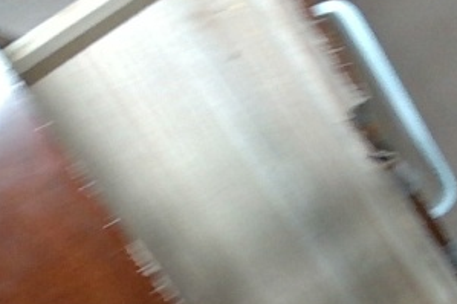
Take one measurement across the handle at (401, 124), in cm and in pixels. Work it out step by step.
Physical size ≈ 16.3 cm
Endpoints: (329, 0), (450, 207)
Apparent size = √((450 - 329)² + (207 - 0)²) = 240 px
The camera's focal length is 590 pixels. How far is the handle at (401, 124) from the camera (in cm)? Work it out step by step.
Distance = focal length × physical size / apparent size = 590 × 16.3 / 240 = 40.1 cm
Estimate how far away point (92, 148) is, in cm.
40.7
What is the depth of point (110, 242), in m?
0.324
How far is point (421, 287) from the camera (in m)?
0.443
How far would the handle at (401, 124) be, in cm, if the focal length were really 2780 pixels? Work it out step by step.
Distance = focal length × physical size / apparent size = 2780 × 16.3 / 240 = 188.8 cm
